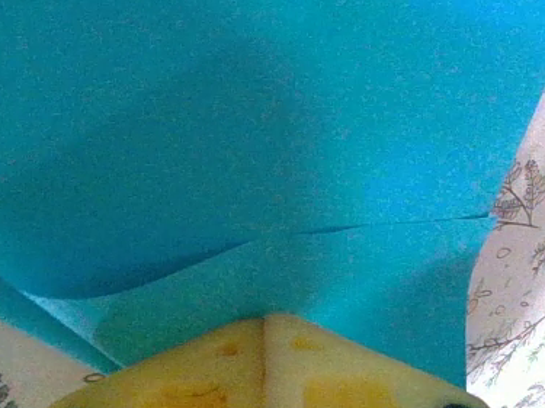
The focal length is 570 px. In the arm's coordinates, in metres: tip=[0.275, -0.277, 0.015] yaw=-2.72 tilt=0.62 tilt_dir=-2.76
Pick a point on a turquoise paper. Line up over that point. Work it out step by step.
Turquoise paper: at (279, 12)
Where the gripper would land: (259, 339)
Gap right in the picture ≈ 0.003 m
Gap up in the picture ≈ 0.056 m
Picture right, in the arm's axes = (cos(yaw), sin(yaw)) = (cos(-2.72), sin(-2.72)) = (-0.912, -0.409)
Picture up, in the arm's axes = (-sin(yaw), cos(yaw)) = (0.409, -0.912)
Move = gap right × picture right + gap up × picture up = 0.003 × (-0.912, -0.409) + 0.056 × (0.409, -0.912) = (0.020, -0.052) m
Target = tip + move = (0.275, -0.277) + (0.020, -0.052) = (0.295, -0.329) m
Length of the move = √(0.020² + (-0.052)²) = 0.056 m
Lined up before moving (within 0.02 m)? 0.056 ≥ 0.02, so no
